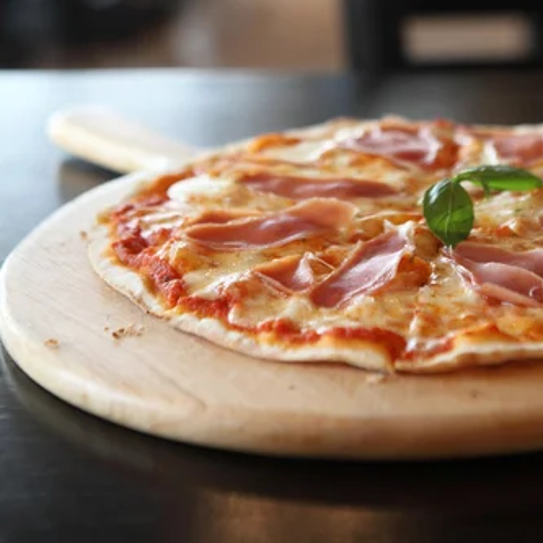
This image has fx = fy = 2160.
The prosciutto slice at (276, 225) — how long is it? About 3.2 inches.
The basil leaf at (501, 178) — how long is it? About 1.6 inches.
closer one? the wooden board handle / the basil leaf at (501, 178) The basil leaf.
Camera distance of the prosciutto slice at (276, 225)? About 40.9 inches.
